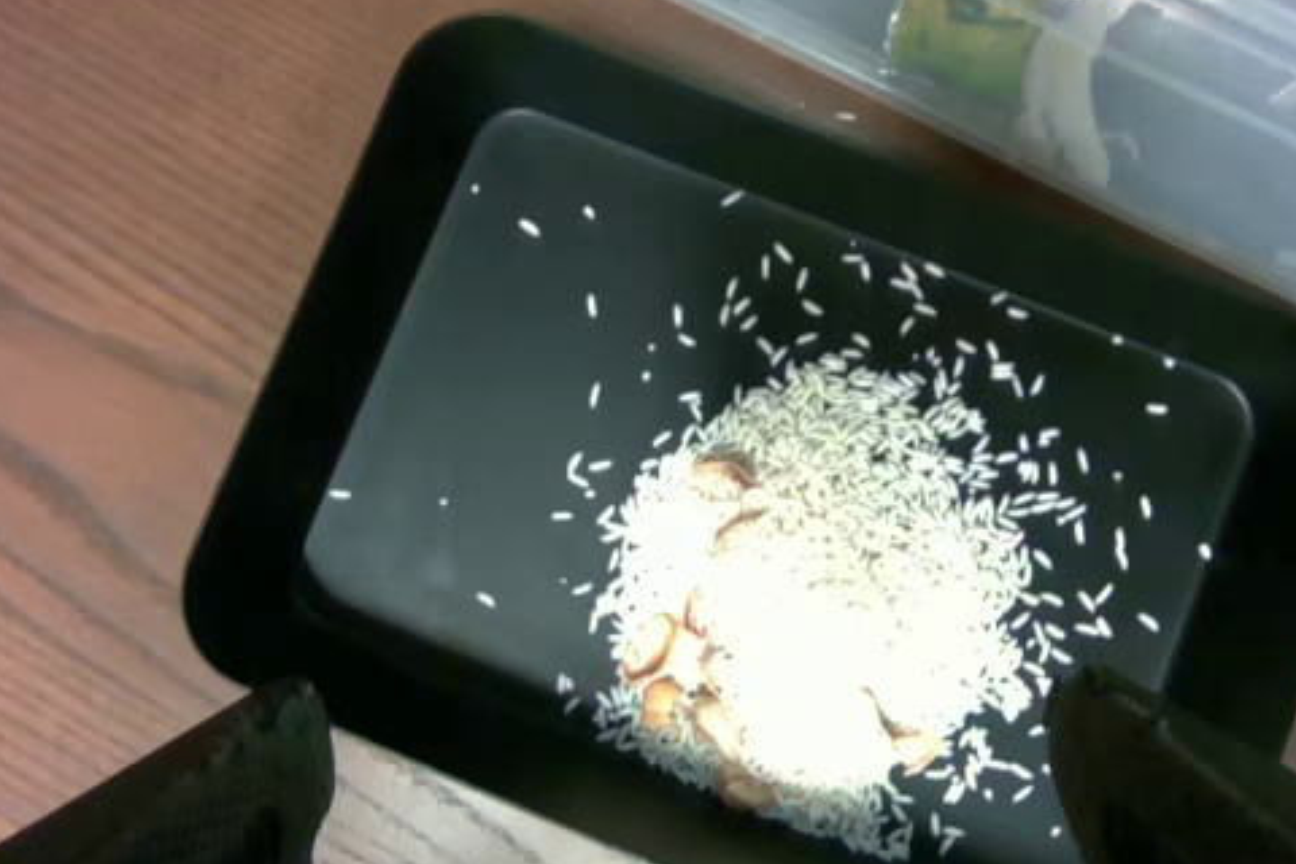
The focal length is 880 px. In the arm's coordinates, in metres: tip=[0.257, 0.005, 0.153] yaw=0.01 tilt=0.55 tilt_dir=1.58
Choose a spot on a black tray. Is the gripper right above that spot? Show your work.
Black tray: pixel (336, 584)
Spot straight below the gripper: (678, 575)
Gap right in the image ≈ -0.102 m
Gap up in the image ≈ -0.004 m
Image right, in the arm's axes = (cos(yaw), sin(yaw)) = (cos(0.01), sin(0.01)) = (1.000, 0.010)
Image up, in the arm's axes = (-sin(yaw), cos(yaw)) = (-0.010, 1.000)
Move = gap right × image right + gap up × image up = -0.102 × (1.000, 0.010) + (-0.004) × (-0.010, 1.000) = (-0.102, -0.005) m
Goal = tip + move = (0.257, 0.005) + (-0.102, -0.005) = (0.155, 0.000) m
Length of the move = √((-0.102)² + (-0.005)²) = 0.102 m
Lined up (within 0.02 m)? 0.102 ≥ 0.02, so no
